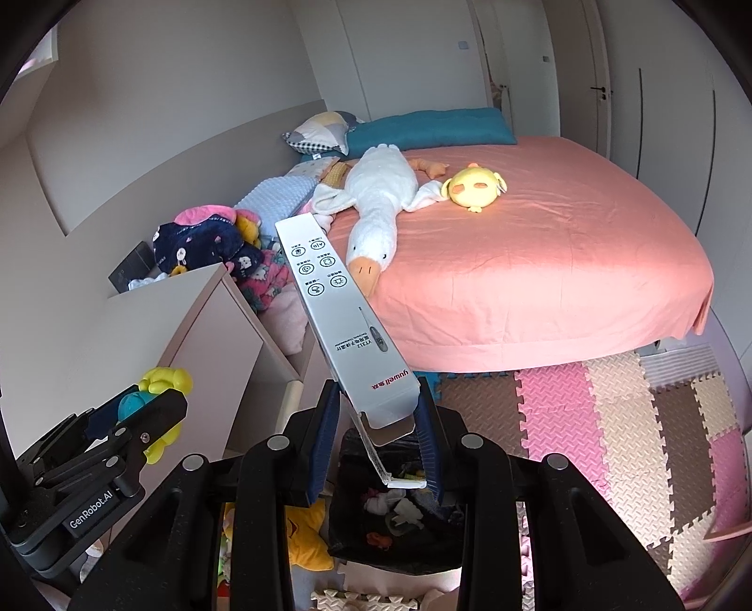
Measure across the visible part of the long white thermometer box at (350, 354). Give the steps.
Physical span ~ 2.7 cm
Endpoints: (328, 364), (389, 337)
Apparent span = sqrt((389 - 328)**2 + (364 - 337)**2) = 67 px
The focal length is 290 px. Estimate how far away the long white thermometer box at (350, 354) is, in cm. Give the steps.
Depth = focal length * physical span / apparent span = 290 * 2.7 / 67 = 11.7 cm
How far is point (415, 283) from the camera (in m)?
0.74
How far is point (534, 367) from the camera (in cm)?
89.2
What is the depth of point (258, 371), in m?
0.57
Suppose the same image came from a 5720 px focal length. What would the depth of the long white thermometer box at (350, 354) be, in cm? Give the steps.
Depth = focal length * physical span / apparent span = 5720 * 2.7 / 67 = 230.5 cm
